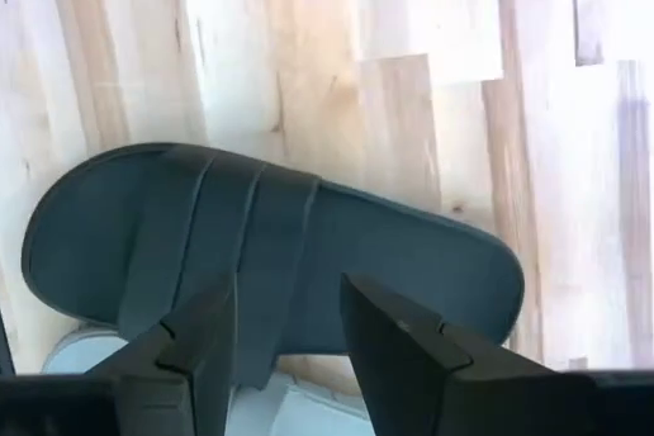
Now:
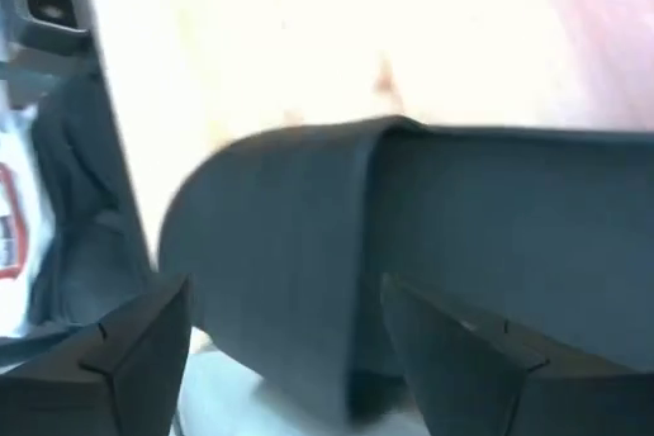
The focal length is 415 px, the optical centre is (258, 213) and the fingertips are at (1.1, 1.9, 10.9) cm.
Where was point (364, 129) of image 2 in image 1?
[299, 179]
